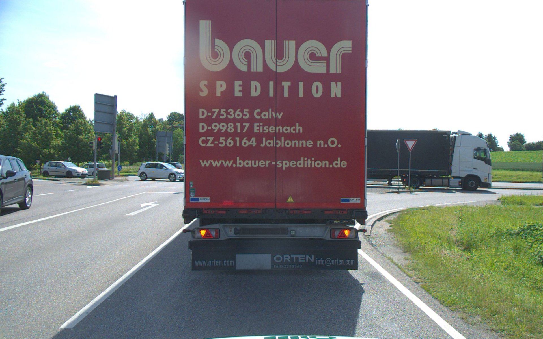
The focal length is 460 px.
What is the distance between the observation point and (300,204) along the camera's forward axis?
6.30 m

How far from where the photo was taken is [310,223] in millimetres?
8474

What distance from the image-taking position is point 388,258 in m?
7.74

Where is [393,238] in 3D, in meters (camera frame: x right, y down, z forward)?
(2.66, 1.55, 10.32)

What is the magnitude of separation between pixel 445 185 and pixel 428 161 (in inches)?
182

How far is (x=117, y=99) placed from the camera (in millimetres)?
36076

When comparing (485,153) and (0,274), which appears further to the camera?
(485,153)

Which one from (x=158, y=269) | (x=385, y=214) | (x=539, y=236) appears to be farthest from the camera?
(x=385, y=214)

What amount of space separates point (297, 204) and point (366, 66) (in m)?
2.05

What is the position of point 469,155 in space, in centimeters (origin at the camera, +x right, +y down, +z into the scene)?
(1334, -76, 3158)

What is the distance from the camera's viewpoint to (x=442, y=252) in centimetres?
807

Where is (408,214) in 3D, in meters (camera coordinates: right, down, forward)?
(4.40, 1.51, 15.19)

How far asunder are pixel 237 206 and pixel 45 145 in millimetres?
76499

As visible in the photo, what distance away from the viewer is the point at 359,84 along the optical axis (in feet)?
20.7

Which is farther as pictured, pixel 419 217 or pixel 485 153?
pixel 485 153

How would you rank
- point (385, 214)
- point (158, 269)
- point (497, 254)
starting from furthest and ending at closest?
point (385, 214)
point (497, 254)
point (158, 269)

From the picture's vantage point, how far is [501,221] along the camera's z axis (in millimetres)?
12909

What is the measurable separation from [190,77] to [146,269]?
2.74 meters

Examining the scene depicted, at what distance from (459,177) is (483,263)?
82.9 ft

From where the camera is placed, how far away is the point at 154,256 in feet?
25.1

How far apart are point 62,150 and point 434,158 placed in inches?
2345

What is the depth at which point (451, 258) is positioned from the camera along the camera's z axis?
7.67 metres

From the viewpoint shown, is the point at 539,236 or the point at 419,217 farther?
the point at 419,217
